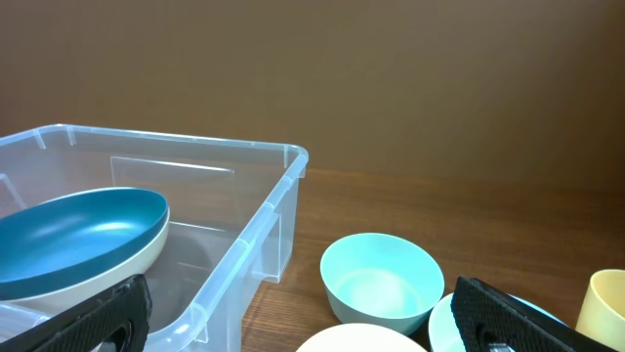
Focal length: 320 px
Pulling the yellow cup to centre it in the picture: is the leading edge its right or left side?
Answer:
Left.
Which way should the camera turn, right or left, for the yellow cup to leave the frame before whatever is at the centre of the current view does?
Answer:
Left.
